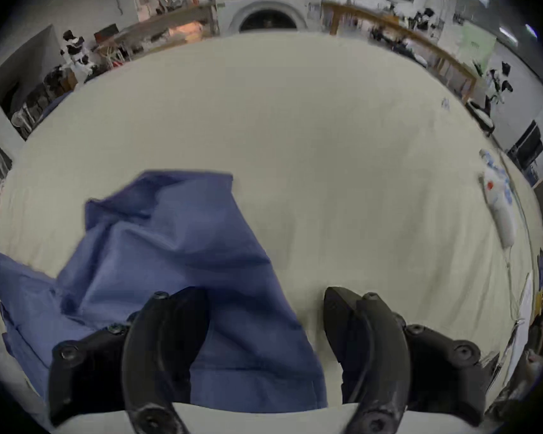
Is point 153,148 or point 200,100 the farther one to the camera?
point 200,100

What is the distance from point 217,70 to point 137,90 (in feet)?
0.58

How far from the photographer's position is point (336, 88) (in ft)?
0.68

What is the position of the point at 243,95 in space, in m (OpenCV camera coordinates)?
(-0.035, -0.155, 0.195)

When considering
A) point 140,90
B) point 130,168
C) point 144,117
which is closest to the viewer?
point 130,168

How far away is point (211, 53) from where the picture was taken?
0.938 feet

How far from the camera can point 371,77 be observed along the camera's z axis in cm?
24.0

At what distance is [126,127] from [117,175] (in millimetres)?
86

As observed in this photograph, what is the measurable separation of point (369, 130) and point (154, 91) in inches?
13.69

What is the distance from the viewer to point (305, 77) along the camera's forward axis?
0.22 m

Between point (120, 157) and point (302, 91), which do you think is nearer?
point (120, 157)

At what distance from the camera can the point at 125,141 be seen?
17.0cm

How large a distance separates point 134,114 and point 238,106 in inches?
6.85

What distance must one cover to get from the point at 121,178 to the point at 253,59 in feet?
1.01

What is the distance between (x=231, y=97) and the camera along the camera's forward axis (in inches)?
7.64

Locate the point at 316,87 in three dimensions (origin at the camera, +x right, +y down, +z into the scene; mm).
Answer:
(66, -183, 207)

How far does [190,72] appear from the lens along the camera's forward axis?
24.1 cm

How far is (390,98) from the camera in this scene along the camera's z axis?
0.21m

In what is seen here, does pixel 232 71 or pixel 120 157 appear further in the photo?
pixel 232 71

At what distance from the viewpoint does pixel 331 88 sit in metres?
0.21

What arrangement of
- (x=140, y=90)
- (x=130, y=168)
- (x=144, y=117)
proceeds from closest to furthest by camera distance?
(x=130, y=168)
(x=144, y=117)
(x=140, y=90)

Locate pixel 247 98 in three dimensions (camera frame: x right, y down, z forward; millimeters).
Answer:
(-29, -149, 193)

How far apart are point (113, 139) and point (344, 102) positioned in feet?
1.07
